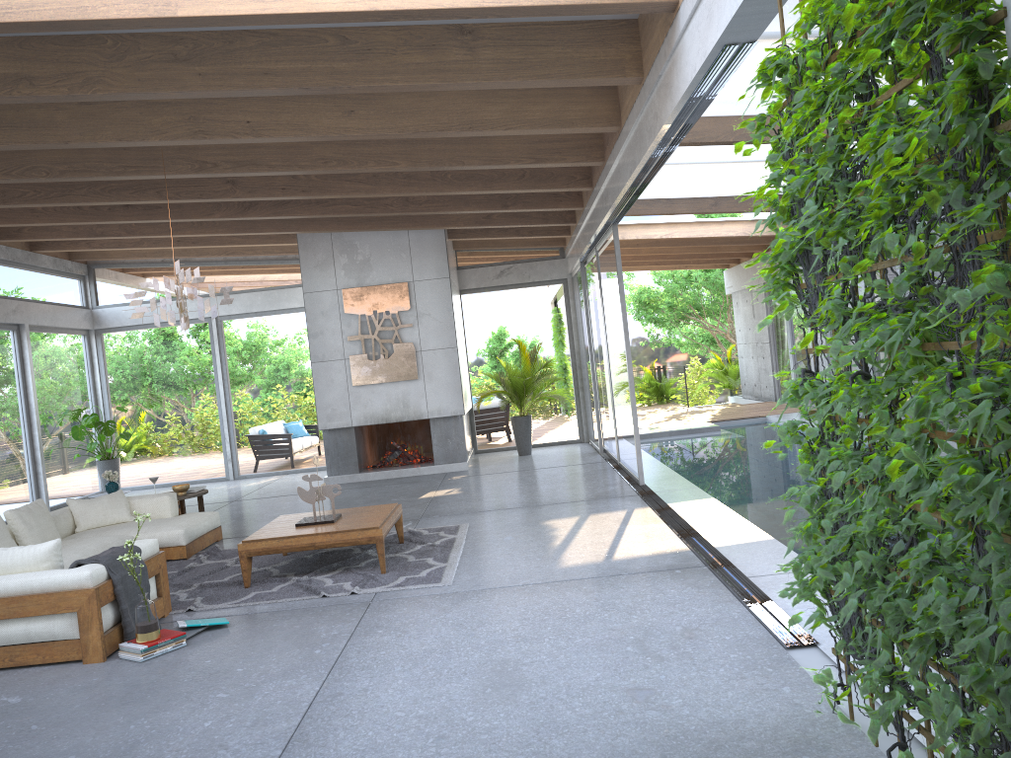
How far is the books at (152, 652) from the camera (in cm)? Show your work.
Edges: (117, 653), (186, 644)
Actual size: about 39.0 cm
Size in the image = sqrt((186 - 117)^2 + (653 - 644)^2) = 70 px
Focal length: about 880 px
Depth = focal length * actual size / size in the image = 880 * 39.0 / 70 = 490.3 cm
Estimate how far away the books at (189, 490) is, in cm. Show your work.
Edges: (175, 492), (207, 489)
Actual size: about 33.2 cm
Size in the image = sqrt((207 - 175)^2 + (492 - 489)^2) = 32 px
Depth = focal length * actual size / size in the image = 880 * 33.2 / 32 = 913.0 cm
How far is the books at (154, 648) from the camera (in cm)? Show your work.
Edges: (119, 651), (185, 641)
Actual size: about 38.2 cm
Size in the image = sqrt((185 - 119)^2 + (651 - 641)^2) = 67 px
Depth = focal length * actual size / size in the image = 880 * 38.2 / 67 = 501.7 cm
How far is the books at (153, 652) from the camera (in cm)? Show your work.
Edges: (118, 651), (185, 644)
Actual size: about 38.4 cm
Size in the image = sqrt((185 - 118)^2 + (651 - 644)^2) = 67 px
Depth = focal length * actual size / size in the image = 880 * 38.4 / 67 = 504.4 cm
